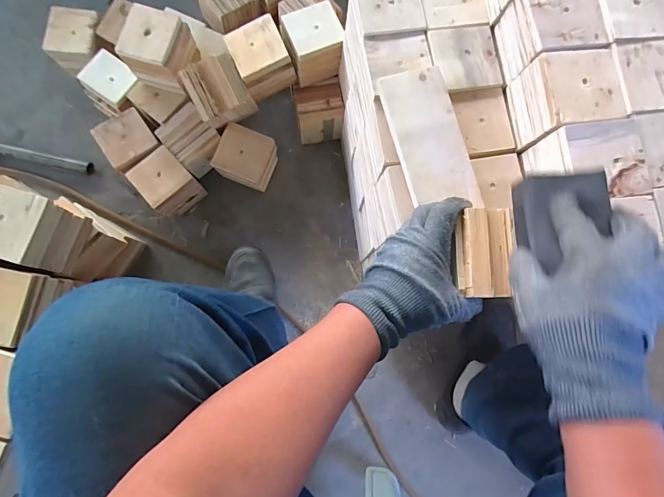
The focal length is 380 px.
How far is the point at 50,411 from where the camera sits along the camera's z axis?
238mm

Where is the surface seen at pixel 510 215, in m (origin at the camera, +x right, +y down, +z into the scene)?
(0.185, -0.034, 0.391)

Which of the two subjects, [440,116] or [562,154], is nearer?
[562,154]

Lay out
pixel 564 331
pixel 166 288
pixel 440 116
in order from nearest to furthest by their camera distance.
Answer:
pixel 564 331
pixel 166 288
pixel 440 116

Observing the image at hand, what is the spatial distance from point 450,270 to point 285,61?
19.71 inches

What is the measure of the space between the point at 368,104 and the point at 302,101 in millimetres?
252

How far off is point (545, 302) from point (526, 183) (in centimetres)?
12.8

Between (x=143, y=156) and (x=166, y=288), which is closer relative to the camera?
(x=166, y=288)

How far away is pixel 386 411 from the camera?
73.2cm

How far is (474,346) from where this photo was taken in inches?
29.13

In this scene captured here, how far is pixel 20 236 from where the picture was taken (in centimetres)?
49.2

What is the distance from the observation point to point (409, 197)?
49.0cm

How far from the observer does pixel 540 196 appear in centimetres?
35.3

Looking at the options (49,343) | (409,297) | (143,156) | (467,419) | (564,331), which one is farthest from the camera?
(143,156)

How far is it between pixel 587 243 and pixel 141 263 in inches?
29.49

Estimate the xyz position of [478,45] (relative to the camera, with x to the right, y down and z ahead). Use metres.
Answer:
(0.206, -0.286, 0.536)

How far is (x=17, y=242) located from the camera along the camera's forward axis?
0.487 meters

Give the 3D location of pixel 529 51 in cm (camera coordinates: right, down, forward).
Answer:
(24.6, -24.5, 47.3)

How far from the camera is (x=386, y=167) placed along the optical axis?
50.7cm

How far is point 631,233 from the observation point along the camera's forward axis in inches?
12.00

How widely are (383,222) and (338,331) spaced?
263mm

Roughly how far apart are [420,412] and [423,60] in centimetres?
62.9

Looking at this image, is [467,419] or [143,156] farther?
[143,156]
